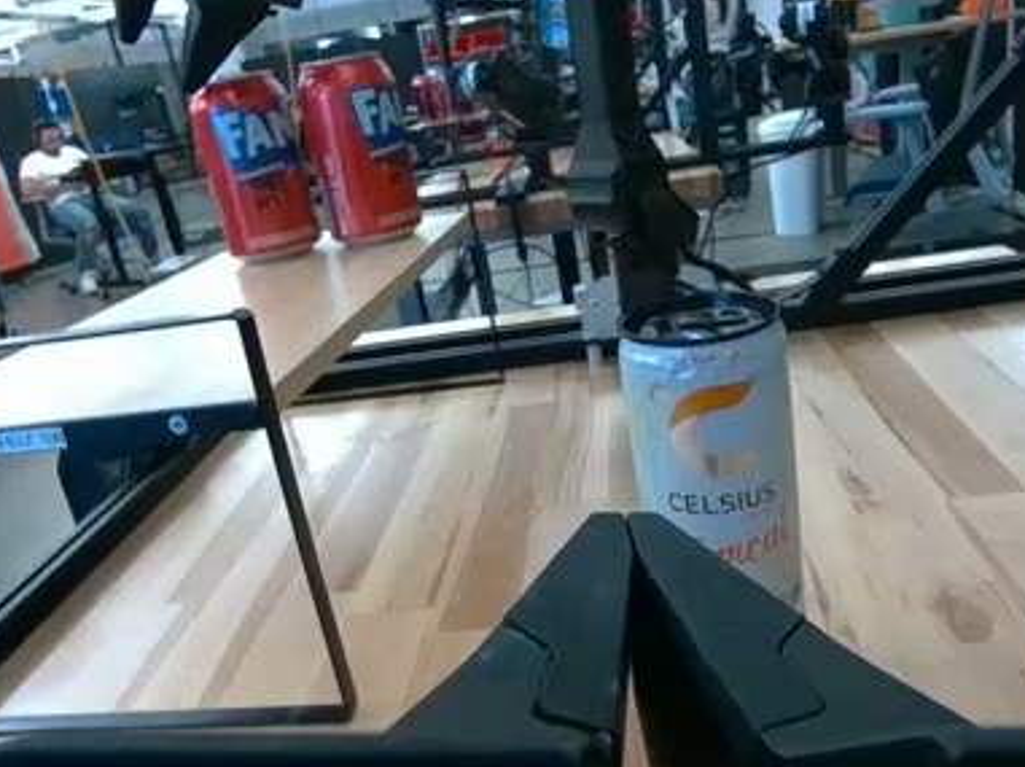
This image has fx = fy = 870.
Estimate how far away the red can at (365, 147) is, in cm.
60.1
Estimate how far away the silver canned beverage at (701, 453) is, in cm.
30.1
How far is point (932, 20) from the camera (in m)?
3.774
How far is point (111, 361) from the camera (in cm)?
41.0
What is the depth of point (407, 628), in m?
0.430
